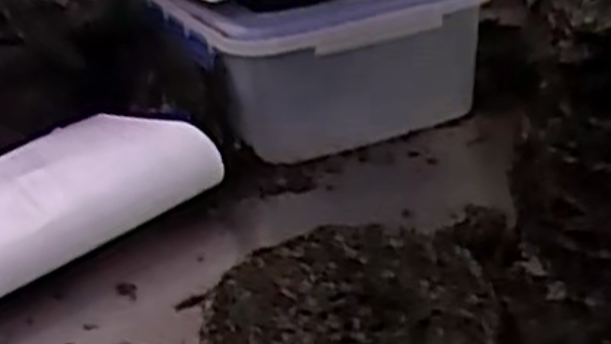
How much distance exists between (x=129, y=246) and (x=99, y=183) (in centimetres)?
13.1

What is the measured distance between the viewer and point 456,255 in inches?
26.13

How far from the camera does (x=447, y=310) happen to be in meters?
0.60

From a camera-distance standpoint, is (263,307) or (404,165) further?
(404,165)

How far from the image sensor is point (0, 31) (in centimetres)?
105.2

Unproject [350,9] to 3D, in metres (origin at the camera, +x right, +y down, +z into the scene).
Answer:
(0.042, -0.151, 0.899)

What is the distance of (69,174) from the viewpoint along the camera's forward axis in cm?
101.5

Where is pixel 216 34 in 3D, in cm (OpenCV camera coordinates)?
(-9.0, -13.9, 98.1)

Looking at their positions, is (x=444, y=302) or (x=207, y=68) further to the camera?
(x=207, y=68)

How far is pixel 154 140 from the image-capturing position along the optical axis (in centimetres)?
96.8

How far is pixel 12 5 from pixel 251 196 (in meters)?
0.37

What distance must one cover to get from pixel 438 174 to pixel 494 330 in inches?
16.03

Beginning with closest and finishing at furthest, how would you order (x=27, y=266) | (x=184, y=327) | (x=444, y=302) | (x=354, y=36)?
(x=444, y=302) < (x=184, y=327) < (x=354, y=36) < (x=27, y=266)

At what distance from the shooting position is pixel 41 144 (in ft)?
3.40

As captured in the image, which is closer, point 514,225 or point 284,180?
point 514,225

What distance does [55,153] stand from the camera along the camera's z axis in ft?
3.37

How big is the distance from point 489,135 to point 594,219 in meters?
0.32

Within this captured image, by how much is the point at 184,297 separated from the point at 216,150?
7.37 inches

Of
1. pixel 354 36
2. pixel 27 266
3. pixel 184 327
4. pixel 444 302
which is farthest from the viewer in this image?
pixel 27 266

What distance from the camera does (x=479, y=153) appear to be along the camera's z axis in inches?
39.13

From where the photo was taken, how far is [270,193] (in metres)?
0.94

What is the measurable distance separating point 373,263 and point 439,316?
7.8 cm

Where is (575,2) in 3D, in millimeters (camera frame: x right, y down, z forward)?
(176, -111, 631)
